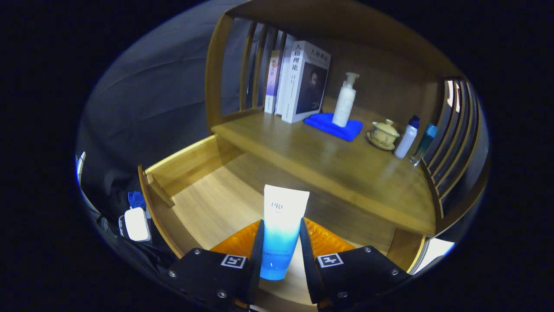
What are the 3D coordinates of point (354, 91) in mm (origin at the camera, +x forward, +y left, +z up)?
(289, -190, 208)

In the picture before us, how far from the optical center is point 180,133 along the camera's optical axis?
0.70m

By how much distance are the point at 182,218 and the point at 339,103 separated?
0.48m

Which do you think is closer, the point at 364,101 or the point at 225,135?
the point at 225,135

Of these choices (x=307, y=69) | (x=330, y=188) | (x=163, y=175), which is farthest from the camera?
(x=307, y=69)

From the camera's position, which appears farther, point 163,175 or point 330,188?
point 163,175

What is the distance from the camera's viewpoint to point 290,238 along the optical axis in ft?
0.40

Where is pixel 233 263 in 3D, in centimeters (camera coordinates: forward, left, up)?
(5.6, 2.7, -6.5)

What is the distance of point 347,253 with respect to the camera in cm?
6.2

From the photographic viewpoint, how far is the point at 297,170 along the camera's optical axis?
0.21m

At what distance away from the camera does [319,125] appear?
0.34 metres

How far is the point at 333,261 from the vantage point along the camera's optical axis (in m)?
0.06

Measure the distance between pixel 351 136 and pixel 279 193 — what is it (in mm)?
266

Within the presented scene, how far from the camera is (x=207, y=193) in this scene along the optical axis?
27.0cm

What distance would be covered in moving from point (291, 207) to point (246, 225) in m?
0.14

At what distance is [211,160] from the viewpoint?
312 millimetres

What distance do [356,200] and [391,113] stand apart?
36.9 cm

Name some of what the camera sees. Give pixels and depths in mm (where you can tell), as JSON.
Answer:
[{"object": "white pump bottle", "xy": [345, 100], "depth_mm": 309}, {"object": "saucer", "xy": [379, 144], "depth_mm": 292}, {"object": "blue bottle", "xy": [424, 142]}, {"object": "folded blue cloth", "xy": [333, 126], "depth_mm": 322}]
